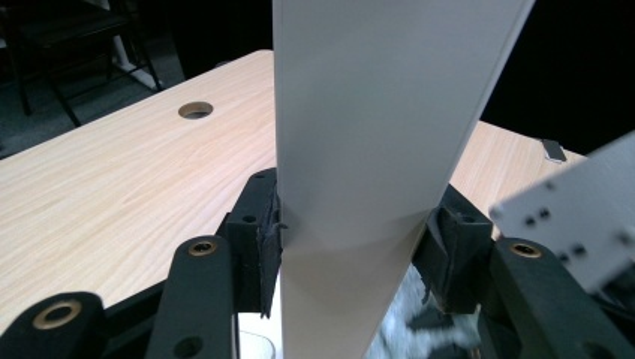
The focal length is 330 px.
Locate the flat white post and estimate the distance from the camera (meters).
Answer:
(375, 150), 0.075 meters

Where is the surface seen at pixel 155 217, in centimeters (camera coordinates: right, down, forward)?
(-16.1, 3.8, 32.3)

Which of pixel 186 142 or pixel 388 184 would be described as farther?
pixel 186 142

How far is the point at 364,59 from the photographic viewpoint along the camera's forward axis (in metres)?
0.06

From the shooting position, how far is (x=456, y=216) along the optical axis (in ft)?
0.26

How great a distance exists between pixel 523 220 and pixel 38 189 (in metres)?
0.44

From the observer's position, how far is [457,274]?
0.08m

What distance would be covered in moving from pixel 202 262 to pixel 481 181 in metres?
0.39

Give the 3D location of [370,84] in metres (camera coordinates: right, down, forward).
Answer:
(0.011, -0.019, 0.066)

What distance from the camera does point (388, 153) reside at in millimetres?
75

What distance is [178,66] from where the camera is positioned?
6.247 feet

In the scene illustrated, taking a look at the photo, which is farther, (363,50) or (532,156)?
(532,156)

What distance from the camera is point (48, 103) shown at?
61.76 inches

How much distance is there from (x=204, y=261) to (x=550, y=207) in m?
0.16

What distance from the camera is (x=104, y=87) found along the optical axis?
66.17 inches

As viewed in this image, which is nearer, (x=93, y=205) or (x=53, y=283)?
(x=53, y=283)

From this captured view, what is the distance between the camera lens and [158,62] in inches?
76.88

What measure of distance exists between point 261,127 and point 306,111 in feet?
1.27
